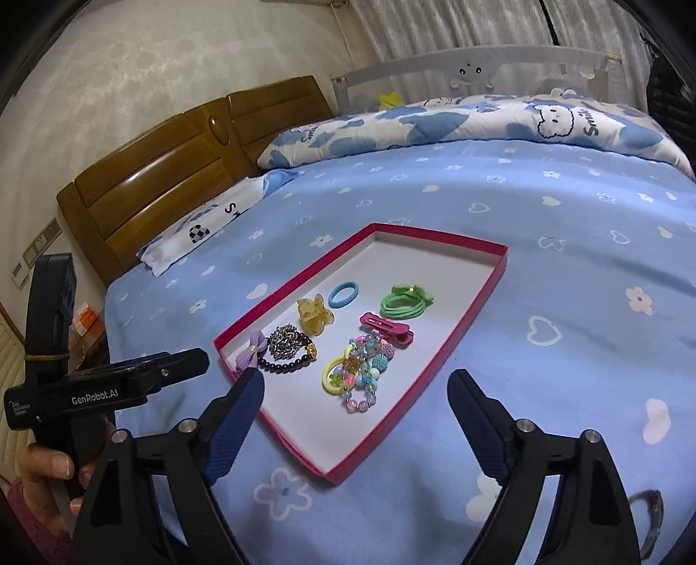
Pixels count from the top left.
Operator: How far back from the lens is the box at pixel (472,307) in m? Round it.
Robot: 0.21 m.
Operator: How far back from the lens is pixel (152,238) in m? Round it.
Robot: 0.94 m.
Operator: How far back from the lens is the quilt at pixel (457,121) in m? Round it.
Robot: 0.76 m.
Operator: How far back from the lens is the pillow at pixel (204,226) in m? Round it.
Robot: 0.80 m.
